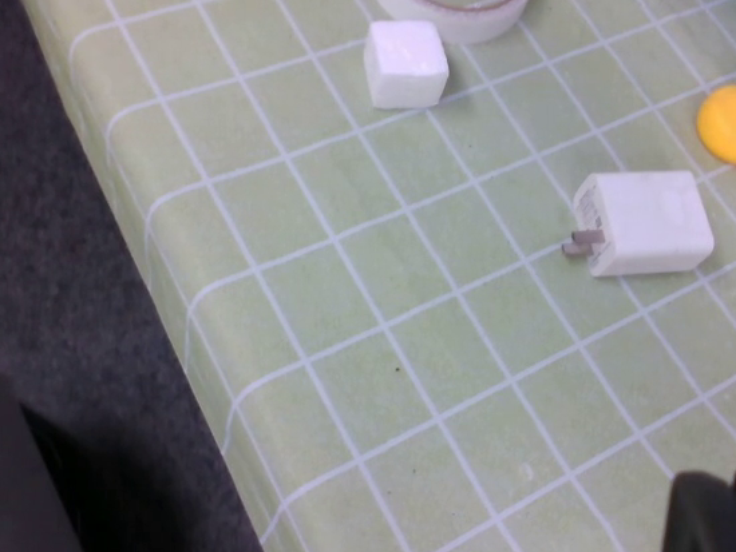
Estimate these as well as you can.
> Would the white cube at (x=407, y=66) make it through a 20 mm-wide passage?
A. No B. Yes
A.
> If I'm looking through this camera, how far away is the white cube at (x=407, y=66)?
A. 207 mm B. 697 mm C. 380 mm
C.
